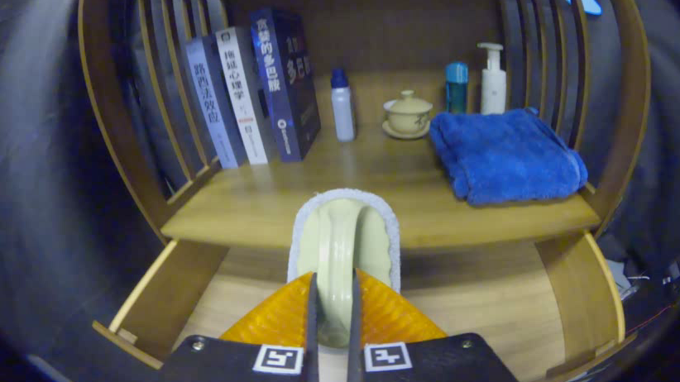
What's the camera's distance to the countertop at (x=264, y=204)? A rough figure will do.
317 mm
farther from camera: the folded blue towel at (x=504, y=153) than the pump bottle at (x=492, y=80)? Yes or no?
no
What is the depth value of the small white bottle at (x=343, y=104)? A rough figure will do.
406 mm
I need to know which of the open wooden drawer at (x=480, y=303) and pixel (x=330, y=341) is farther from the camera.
the open wooden drawer at (x=480, y=303)
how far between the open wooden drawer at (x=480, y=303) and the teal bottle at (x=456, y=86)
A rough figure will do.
363 mm
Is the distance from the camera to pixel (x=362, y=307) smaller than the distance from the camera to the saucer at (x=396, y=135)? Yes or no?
yes
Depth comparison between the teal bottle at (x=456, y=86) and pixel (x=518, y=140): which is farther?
the teal bottle at (x=456, y=86)
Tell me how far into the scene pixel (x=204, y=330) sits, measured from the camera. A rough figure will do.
280 mm
